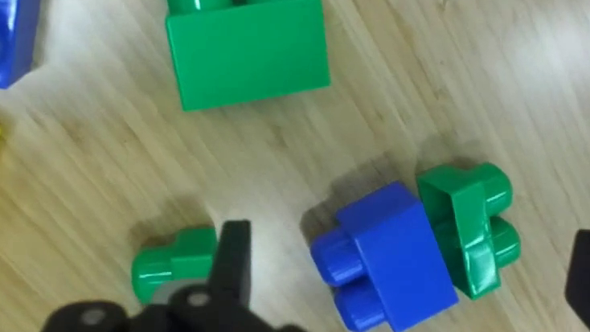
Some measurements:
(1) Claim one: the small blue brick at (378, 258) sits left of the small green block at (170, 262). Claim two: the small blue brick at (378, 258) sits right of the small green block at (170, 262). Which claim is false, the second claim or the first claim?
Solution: The first claim
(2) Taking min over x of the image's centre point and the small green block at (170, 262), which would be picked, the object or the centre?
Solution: The object
